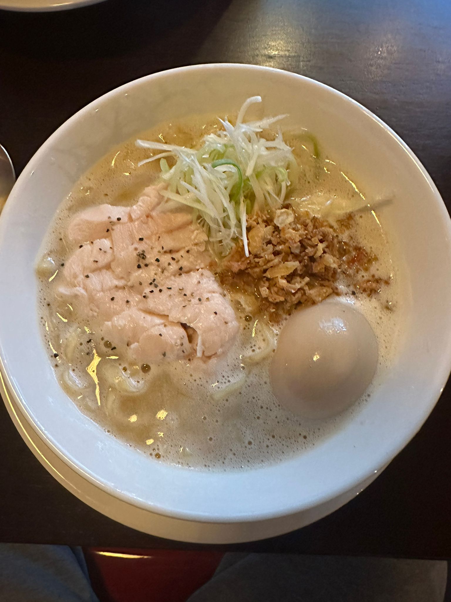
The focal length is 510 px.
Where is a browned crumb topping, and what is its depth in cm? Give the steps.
Position in the image: (297, 261)
Edges: (224, 260), (376, 260)
Apparent span = 376 - 224 = 152 px
Physical span ≈ 7.1 cm
Distance = focal length · physical span / apparent span = 510 · 7.1 / 152 = 23.8 cm
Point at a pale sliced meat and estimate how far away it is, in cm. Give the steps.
Position in the image: (147, 280)
Edges: (80, 214), (219, 353)
Apparent span = √((219 - 80)² + (353 - 214)²) = 197 px
Physical span ≈ 9.2 cm
Distance = focal length · physical span / apparent span = 510 · 9.2 / 197 = 23.8 cm
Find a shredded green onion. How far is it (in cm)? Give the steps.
Position in the image: (228, 176)
Edges: (166, 197), (292, 153)
Apparent span = √((292 - 166)² + (197 - 153)²) = 133 px
Physical span ≈ 6.4 cm
Distance = focal length · physical span / apparent span = 510 · 6.4 / 133 = 24.5 cm
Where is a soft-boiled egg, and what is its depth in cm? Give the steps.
Position in the image: (323, 360)
Edges: (294, 412), (353, 309)
Apparent span = √((353 - 294)² + (412 - 309)²) = 119 px
Physical span ≈ 5.2 cm
Distance = focal length · physical span / apparent span = 510 · 5.2 / 119 = 22.3 cm
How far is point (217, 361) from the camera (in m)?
0.234
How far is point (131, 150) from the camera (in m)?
0.257
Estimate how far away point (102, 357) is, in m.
0.235
